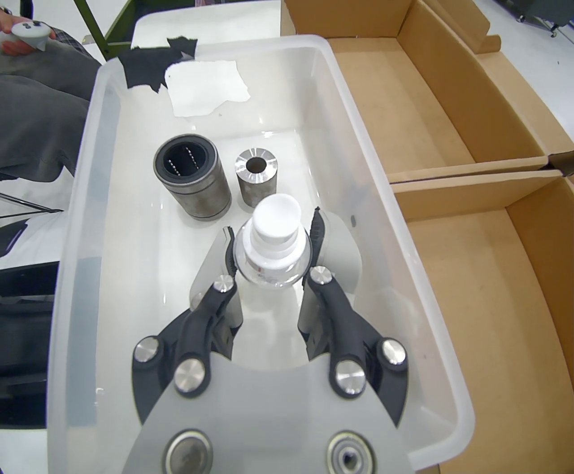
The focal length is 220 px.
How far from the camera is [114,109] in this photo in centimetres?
17.4

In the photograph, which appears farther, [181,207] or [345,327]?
[181,207]

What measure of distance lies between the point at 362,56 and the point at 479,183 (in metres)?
0.282

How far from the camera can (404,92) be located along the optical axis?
29.6 centimetres

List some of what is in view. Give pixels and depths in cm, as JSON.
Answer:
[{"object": "white cap", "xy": [274, 234], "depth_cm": 8.0}, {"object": "small bright steel bushing", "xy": [256, 177], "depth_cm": 18.6}]

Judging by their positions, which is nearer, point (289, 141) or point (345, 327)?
point (345, 327)

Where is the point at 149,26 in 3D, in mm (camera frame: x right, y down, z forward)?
(-228, -358, 351)

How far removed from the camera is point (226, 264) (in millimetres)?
101

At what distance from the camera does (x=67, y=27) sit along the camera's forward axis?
1375mm

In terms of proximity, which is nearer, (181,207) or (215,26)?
(181,207)

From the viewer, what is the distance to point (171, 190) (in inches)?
6.62

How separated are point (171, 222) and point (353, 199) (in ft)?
0.594

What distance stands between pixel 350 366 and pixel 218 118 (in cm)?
25.6

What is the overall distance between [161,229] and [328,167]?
0.180 m

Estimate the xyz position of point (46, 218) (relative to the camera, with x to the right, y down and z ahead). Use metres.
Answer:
(-0.539, -0.024, 0.468)

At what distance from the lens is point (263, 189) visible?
7.71 inches

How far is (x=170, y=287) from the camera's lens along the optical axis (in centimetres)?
20.2

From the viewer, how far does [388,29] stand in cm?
33.0
